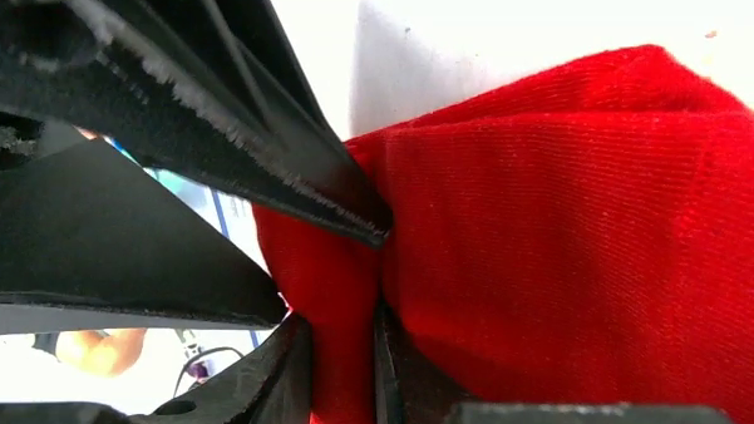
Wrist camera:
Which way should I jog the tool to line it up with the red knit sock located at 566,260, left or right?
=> Right
